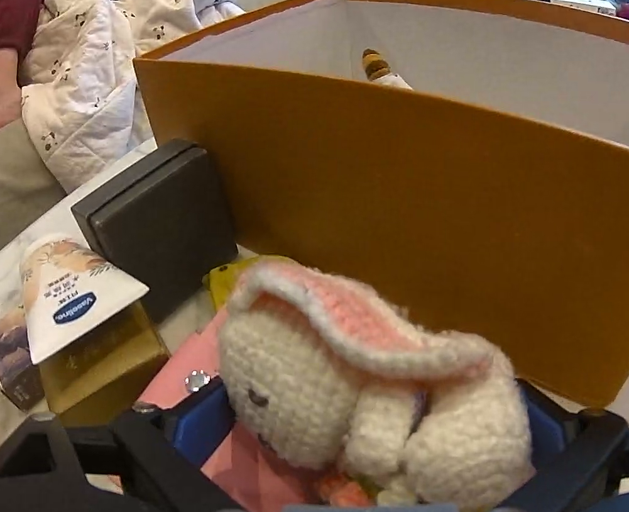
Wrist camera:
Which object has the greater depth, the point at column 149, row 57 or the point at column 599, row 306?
The point at column 149, row 57.
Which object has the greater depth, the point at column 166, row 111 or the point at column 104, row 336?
The point at column 166, row 111.
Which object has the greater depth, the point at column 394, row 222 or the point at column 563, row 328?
The point at column 394, row 222.
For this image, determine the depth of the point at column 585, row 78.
27.2 cm.
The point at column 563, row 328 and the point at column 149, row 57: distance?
26.4 cm.
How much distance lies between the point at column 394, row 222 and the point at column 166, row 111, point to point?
15.1 cm.
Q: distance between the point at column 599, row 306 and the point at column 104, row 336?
19.2 cm.
